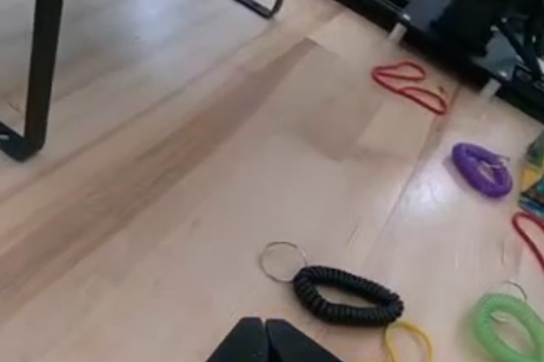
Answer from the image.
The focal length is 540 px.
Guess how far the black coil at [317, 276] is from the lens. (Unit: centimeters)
28.4 cm.
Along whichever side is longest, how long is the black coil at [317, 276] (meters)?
Looks like 0.060 m.
